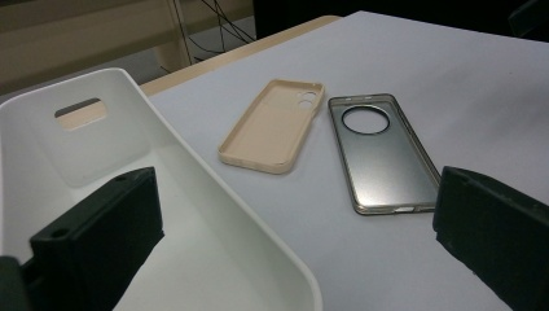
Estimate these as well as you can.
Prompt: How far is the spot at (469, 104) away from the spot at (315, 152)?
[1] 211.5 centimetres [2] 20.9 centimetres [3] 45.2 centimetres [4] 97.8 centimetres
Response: [2] 20.9 centimetres

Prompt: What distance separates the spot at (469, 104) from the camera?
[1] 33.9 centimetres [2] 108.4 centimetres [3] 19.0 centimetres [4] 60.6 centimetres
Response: [1] 33.9 centimetres

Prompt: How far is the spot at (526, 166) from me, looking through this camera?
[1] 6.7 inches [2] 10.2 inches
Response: [2] 10.2 inches

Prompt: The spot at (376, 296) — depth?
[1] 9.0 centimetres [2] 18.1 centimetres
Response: [2] 18.1 centimetres

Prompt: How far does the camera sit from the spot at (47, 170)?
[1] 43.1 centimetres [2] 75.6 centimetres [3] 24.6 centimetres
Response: [3] 24.6 centimetres

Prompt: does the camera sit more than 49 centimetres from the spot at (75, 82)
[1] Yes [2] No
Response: [2] No

